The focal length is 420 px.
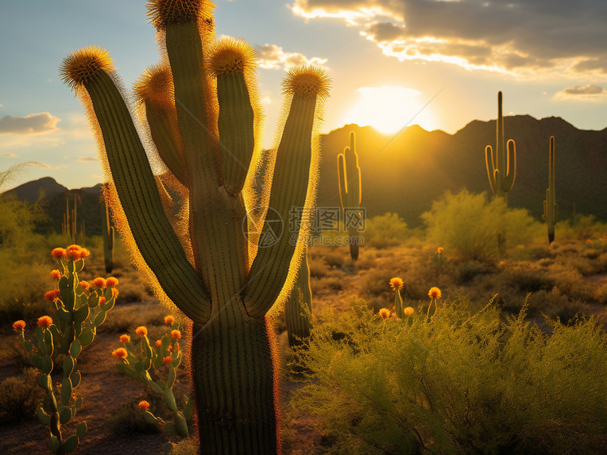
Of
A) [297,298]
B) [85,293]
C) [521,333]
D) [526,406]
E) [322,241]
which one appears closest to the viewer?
[526,406]

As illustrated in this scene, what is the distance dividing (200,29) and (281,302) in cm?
244

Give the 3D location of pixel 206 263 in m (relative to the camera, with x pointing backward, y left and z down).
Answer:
(-3.33, 0.77, 0.28)

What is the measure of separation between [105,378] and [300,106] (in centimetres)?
602

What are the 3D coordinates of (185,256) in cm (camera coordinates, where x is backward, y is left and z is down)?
(-339, 96, 24)

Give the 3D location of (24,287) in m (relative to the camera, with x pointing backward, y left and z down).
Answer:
(-10.71, 7.15, 1.52)

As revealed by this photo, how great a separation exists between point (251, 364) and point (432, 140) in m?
71.1

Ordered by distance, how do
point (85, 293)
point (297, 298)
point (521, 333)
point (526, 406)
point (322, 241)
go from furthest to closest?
point (322, 241) → point (297, 298) → point (85, 293) → point (521, 333) → point (526, 406)

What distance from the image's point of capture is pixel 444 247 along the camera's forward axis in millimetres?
17614

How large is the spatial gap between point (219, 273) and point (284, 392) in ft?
10.9

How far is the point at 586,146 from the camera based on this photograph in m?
66.5

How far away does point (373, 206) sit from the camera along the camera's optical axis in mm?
53483

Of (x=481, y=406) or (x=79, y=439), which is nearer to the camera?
(x=481, y=406)

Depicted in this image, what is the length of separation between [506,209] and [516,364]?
611 inches

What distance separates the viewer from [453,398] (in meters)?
3.38

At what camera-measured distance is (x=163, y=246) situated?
3.33m

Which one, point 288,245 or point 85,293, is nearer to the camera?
point 288,245

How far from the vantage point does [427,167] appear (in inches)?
2490

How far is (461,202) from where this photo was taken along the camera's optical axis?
19174 mm

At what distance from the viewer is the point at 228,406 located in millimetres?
3200

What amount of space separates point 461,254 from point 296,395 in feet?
43.5

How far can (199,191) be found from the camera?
338cm

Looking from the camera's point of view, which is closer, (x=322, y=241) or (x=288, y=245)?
(x=288, y=245)
